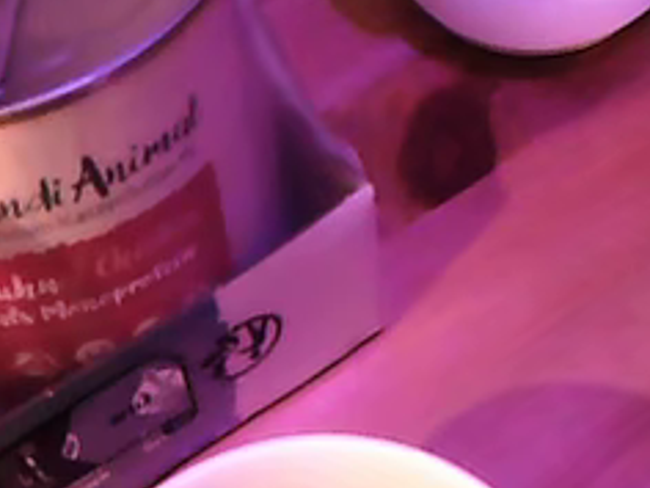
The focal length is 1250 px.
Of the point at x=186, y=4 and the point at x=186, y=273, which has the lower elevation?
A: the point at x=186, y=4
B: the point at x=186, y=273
B: the point at x=186, y=273

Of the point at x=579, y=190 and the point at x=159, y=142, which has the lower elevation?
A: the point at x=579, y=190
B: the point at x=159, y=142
A: the point at x=579, y=190

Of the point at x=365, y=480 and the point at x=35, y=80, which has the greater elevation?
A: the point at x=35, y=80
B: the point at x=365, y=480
A: the point at x=35, y=80

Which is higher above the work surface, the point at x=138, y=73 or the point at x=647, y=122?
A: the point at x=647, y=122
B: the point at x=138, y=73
B: the point at x=138, y=73

